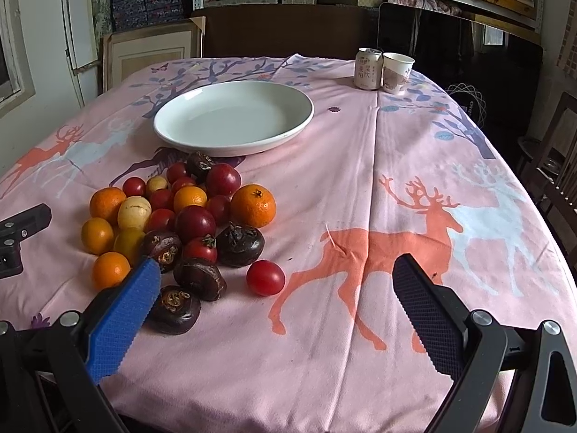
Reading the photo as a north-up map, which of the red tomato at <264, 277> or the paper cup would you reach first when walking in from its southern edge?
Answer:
the red tomato
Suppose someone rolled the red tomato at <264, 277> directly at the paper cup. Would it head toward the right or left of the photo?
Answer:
right
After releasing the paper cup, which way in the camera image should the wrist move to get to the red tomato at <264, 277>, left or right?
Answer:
left
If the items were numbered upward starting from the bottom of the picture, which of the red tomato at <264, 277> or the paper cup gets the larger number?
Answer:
the paper cup
